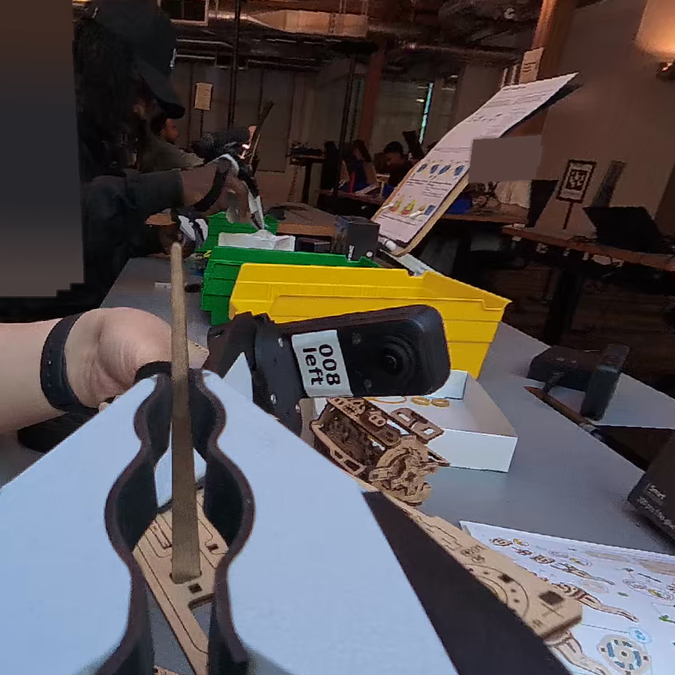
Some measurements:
Query: Distance between the spot at pixel column 349, row 403 and the part-built wooden model at pixel column 373, row 443 please
In cm, please. A rough figure will do. Just the number.
Result: 5
Query: How far back from the lens is the part-built wooden model at pixel column 373, row 443? In cm, please. A rough figure will do. Just the number.
Result: 41
Query: Distance to the spot at pixel column 349, row 403 exceeds distance to the spot at pixel column 270, row 559 by how much? In cm, please. A rough figure will do. Just the number.
Result: 37
Query: how far away is the spot at pixel column 583, row 522 from the spot at pixel column 270, row 559
In cm, please. A rough figure will do. Just the number.
Result: 47
Query: is the spot at pixel column 583, row 522 more distant from the lens than the spot at pixel column 132, row 637
Result: Yes.
Query: Tell me how far into the scene the spot at pixel column 156, row 441 sits, measured from the camera. In cm, please. A rough figure will do. Just the number.
Result: 12
Query: Between the spot at pixel column 156, row 441 and the spot at pixel column 132, row 637, what's the distance? In cm, please. A rough figure will do. Just the number.
Result: 6
